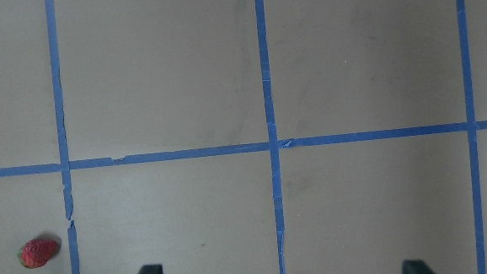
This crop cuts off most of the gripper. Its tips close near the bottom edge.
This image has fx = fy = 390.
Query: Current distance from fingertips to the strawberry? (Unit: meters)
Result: 0.373 metres.
